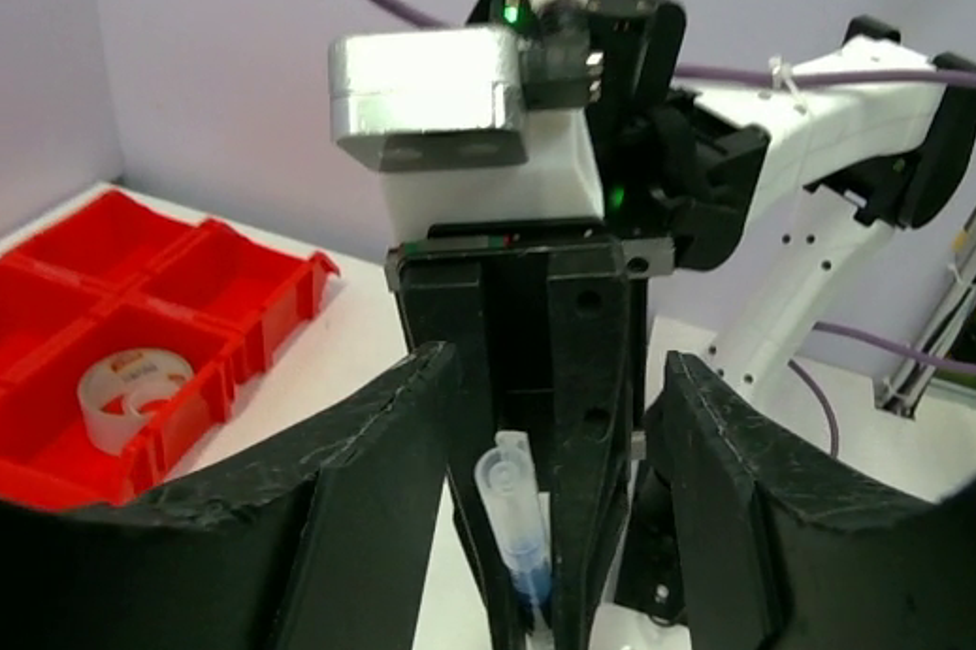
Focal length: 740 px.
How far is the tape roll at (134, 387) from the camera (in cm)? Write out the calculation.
True size ≈ 8.9 cm
Opposite edges: (85, 430), (164, 349)
Size in pixels = sqrt((164 - 85)^2 + (430 - 349)^2) = 113 px
Distance = focal length * true size / size in pixels = 740 * 8.9 / 113 = 58.3 cm
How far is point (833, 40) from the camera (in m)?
0.685
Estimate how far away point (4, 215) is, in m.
0.789
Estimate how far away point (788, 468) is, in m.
0.086
